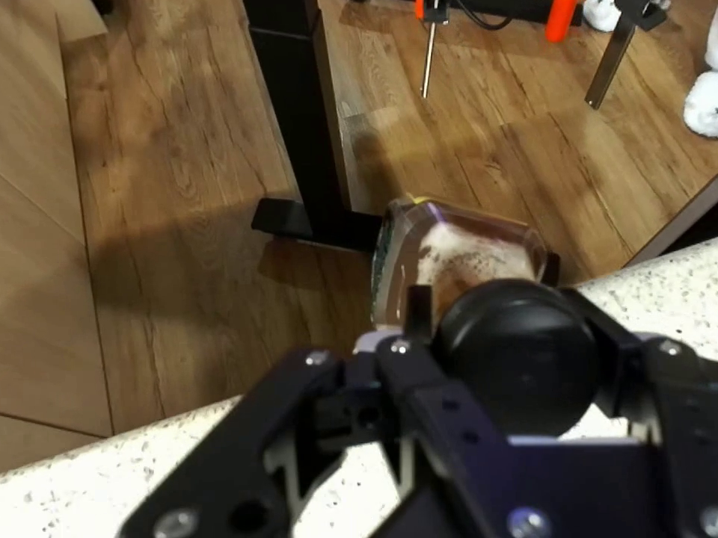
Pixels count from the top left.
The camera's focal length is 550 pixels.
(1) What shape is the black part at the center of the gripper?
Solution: Round, like a dome
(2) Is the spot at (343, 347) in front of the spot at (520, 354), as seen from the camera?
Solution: No
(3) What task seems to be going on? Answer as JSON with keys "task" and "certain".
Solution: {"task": "possibly holding or moving a clear container by its black top near the table edge", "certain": false}
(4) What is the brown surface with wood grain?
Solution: A wood-look floor
